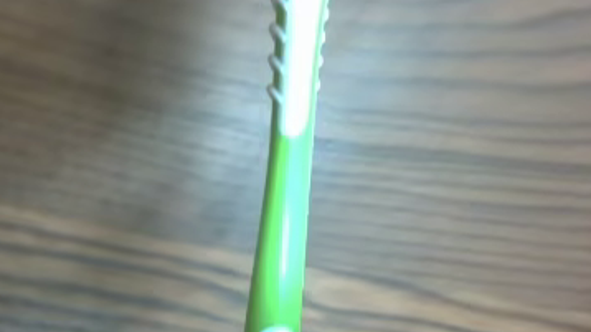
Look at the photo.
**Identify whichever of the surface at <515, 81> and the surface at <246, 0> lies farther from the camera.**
the surface at <515, 81>

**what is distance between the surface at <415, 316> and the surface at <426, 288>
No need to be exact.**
1 cm

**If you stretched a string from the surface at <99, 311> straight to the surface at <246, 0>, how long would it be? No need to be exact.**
10 cm

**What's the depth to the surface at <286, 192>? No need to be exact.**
8 cm

